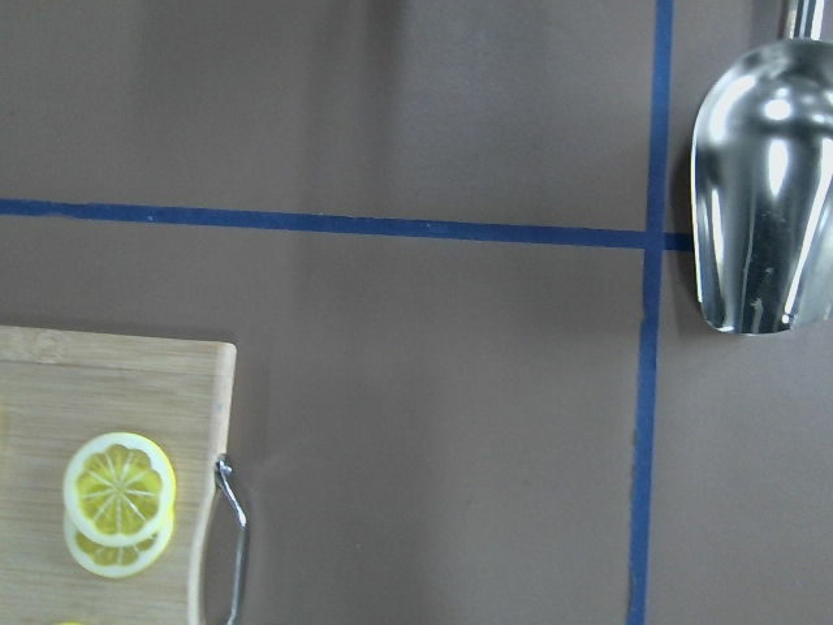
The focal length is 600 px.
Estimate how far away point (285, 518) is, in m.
0.329
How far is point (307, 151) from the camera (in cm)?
34.4
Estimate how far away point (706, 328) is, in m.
0.328
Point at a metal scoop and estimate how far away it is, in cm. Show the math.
Pixel: (762, 150)
Edges: (762, 47), (762, 332)
Apparent span = 332 - 47 = 285 px
Physical span ≈ 14.3 cm
Distance = focal length × physical span / apparent span = 600 × 14.3 / 285 = 30.1 cm
